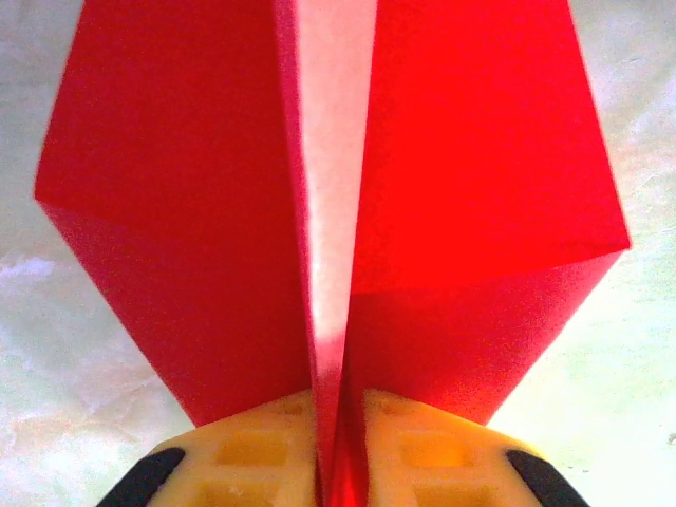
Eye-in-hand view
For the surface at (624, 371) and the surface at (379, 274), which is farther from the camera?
surface at (624, 371)
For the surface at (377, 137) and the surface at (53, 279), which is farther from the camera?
surface at (53, 279)
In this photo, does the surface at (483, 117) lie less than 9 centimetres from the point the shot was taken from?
yes
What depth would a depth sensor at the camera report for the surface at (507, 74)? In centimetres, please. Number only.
6
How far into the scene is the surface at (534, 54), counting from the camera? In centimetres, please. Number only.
7
